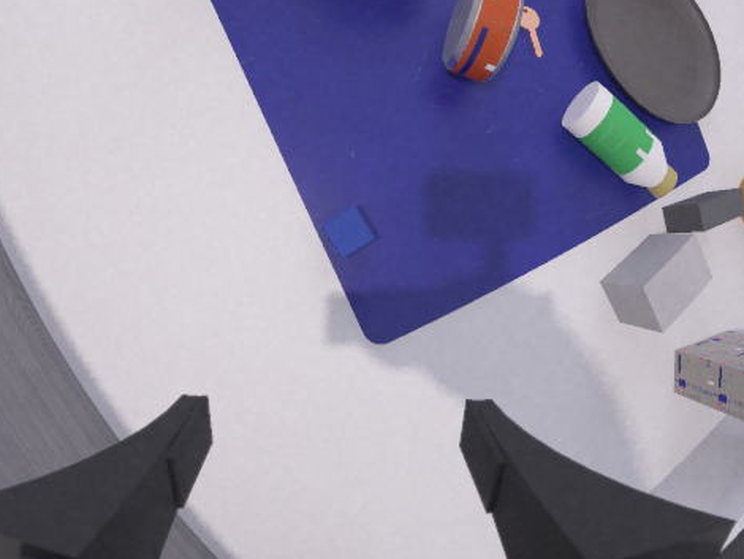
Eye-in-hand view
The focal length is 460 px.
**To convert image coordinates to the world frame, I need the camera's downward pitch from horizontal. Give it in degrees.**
82

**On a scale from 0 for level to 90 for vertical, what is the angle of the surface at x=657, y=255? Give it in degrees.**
90

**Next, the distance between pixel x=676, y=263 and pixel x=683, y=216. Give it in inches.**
2.6

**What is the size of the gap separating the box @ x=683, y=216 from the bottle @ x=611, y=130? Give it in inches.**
1.0

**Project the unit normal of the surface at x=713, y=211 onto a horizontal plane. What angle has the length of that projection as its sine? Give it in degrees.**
0

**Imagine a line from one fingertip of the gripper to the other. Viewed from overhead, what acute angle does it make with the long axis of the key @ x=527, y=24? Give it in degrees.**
69

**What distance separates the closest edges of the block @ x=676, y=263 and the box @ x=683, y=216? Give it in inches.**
0.8

